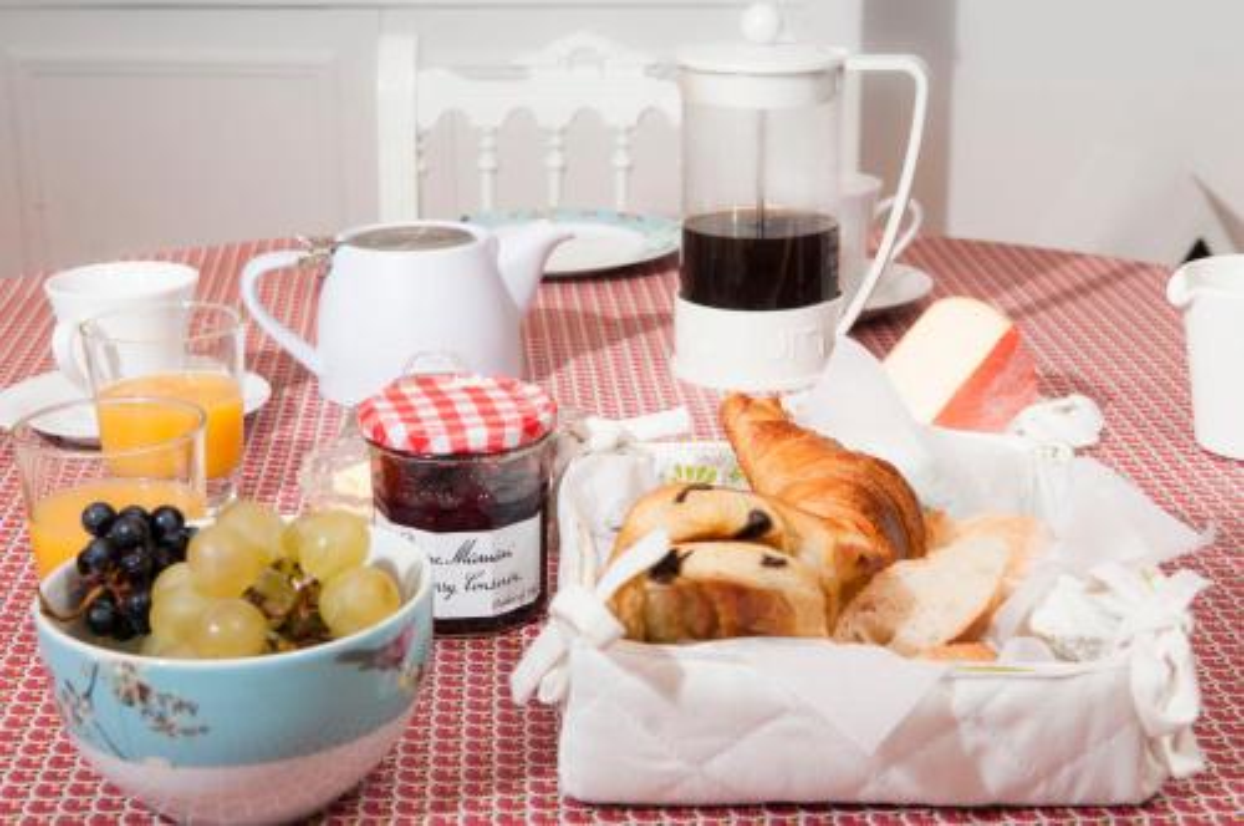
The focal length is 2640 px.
The real-world distance between the surface at (x=988, y=573) and the bread basket at pixel (x=877, y=690) is approximately 10 cm.
The distance from the camera to the white plate at pixel (x=595, y=237) minus the distance to the glass of orange juice at pixel (x=172, y=371) comes out to 43 cm.
From the camera, the white teapot at pixel (x=411, y=302) is more distant than the bread basket at pixel (x=877, y=690) by 41 cm.
The camera is separated from the jar of jam by 109 cm.
When the surface at (x=379, y=635) and the surface at (x=794, y=449) are compared by distance to the camera, the closer is the surface at (x=379, y=635).
The segment joining the croissant at pixel (x=827, y=483) and the glass of orange juice at pixel (x=172, y=371) has a length of 41 cm.
